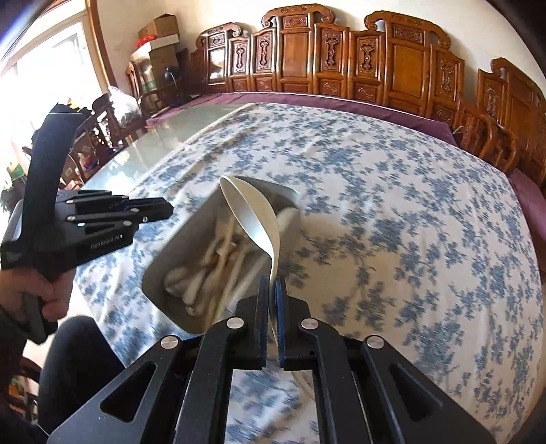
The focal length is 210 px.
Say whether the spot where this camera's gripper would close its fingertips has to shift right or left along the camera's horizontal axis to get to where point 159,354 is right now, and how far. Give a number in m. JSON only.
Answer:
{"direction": "left", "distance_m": 0.041}

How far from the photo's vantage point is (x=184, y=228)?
0.255m

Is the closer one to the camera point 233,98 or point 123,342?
point 123,342

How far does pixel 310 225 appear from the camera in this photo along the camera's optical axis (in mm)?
295

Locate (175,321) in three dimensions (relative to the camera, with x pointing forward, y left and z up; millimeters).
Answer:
(220, 117, -110)

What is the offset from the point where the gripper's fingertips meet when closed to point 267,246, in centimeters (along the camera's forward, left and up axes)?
(0.5, 0.4, 2.7)

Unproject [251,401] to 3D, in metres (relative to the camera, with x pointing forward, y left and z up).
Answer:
(0.160, 0.020, -0.172)

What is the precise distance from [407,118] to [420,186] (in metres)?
0.803

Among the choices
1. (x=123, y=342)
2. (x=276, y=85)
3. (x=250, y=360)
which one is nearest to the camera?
(x=250, y=360)

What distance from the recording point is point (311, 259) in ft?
0.852

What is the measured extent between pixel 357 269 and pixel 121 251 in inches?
15.06

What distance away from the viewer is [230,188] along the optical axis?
149mm

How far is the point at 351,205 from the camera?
0.311 meters

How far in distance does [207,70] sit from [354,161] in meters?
1.751

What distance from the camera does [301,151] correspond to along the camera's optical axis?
427 millimetres

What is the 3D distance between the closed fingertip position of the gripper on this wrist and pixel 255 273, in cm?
12.1

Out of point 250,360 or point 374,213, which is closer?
point 250,360

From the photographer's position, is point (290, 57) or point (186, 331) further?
point (290, 57)

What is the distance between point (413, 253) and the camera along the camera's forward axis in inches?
9.52

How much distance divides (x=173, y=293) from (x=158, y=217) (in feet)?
0.336

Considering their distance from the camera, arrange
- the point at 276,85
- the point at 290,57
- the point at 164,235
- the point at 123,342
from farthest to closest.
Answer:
the point at 276,85, the point at 290,57, the point at 164,235, the point at 123,342

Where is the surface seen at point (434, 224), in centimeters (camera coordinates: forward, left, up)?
(26.6, -26.3, 1.0)

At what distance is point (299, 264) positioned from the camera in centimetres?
25.8

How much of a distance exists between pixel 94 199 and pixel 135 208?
0.053 m

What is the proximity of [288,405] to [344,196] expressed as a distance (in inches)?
11.94

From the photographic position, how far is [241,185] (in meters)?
0.142

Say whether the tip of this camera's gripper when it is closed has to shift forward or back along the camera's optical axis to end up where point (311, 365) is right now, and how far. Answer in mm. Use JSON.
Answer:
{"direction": "back", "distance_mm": 64}
